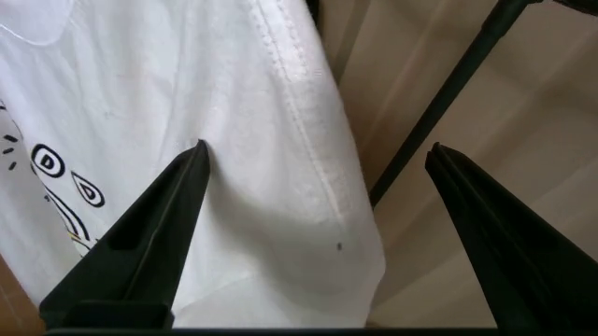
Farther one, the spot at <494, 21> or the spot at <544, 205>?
For the spot at <494, 21> versus the spot at <544, 205>, the deeper object is the spot at <544, 205>.
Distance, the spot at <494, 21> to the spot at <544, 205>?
A string stretched from the spot at <494, 21> to the spot at <544, 205> would measure 46.2 cm.
